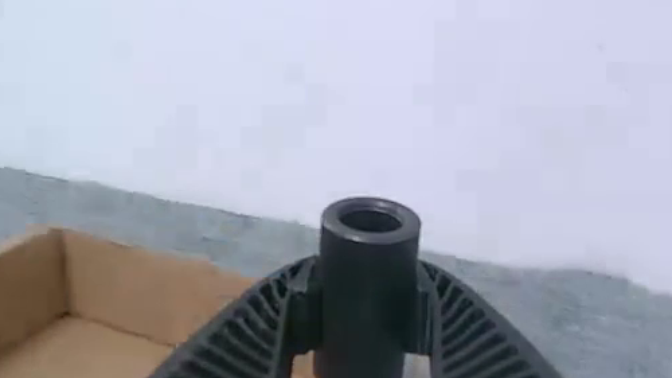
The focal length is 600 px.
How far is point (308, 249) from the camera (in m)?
0.383
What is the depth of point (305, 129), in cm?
39.1
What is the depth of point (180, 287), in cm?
25.9
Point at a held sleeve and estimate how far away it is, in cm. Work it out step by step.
Position in the image: (368, 295)
Edge pixels: (321, 296), (416, 303)
Apparent size = √((416 - 321)² + (303 - 296)²) = 95 px
Real size ≈ 1.8 cm
Depth = focal length × real size / apparent size = 600 × 1.8 / 95 = 11.4 cm
